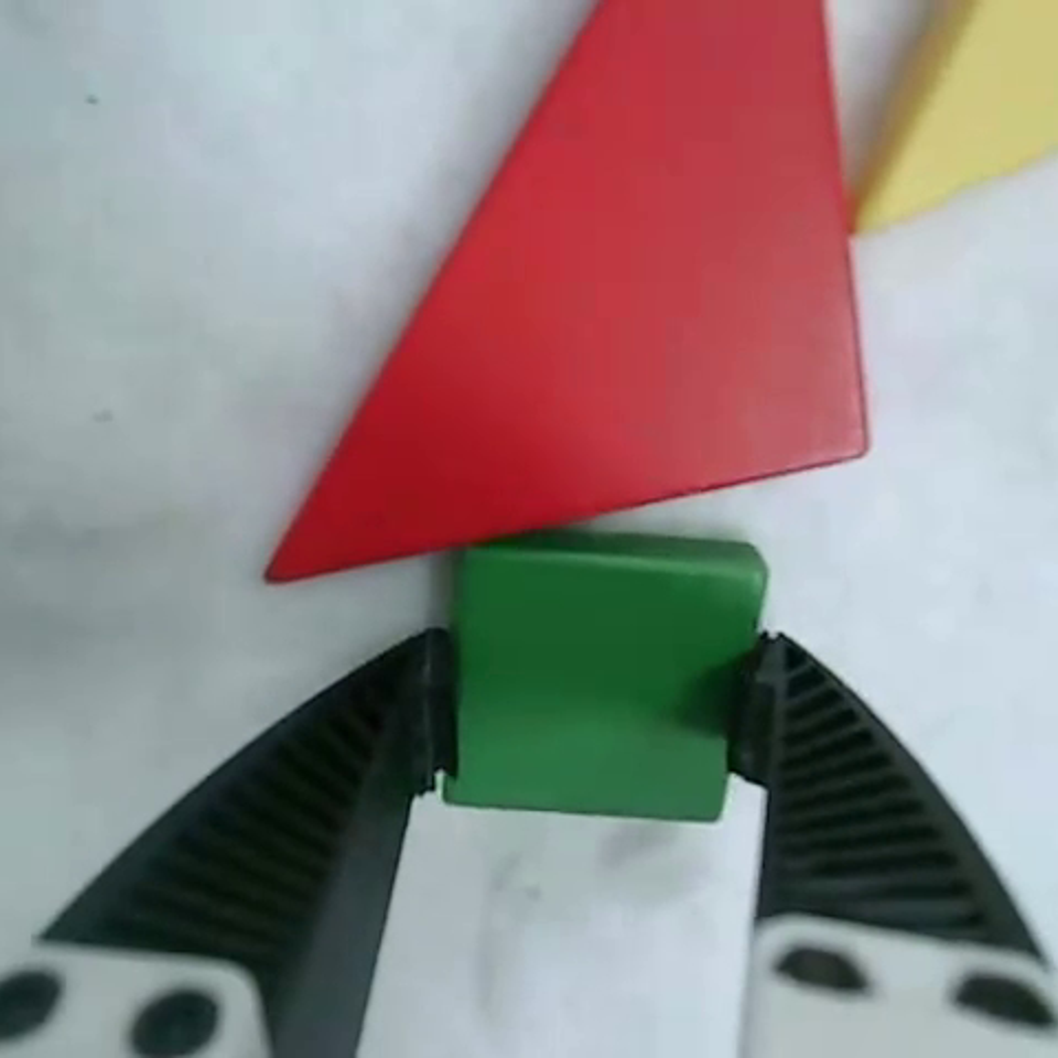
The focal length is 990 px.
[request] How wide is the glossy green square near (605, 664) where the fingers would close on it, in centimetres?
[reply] Roughly 3.3 centimetres
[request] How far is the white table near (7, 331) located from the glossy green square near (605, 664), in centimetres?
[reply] Roughly 7.7 centimetres
